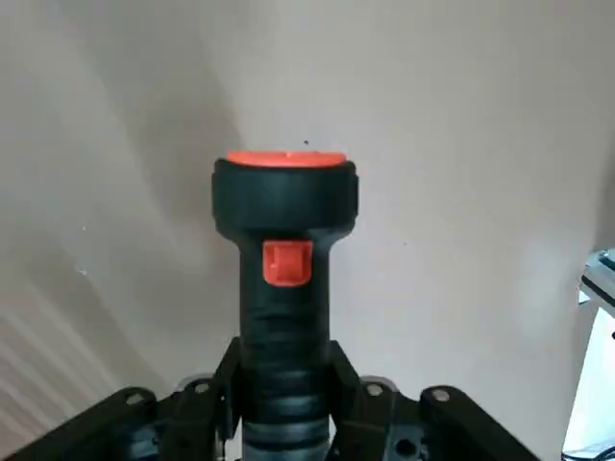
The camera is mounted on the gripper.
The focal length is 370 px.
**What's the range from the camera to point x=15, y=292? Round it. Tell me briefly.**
32 cm, roughly.

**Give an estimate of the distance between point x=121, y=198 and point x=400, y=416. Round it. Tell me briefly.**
approx 27 cm

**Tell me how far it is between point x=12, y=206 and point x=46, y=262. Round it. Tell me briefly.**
roughly 5 cm

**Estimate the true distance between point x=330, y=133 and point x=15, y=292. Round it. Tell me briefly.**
About 30 cm apart.

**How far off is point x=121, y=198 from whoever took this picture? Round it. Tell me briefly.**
About 29 cm.

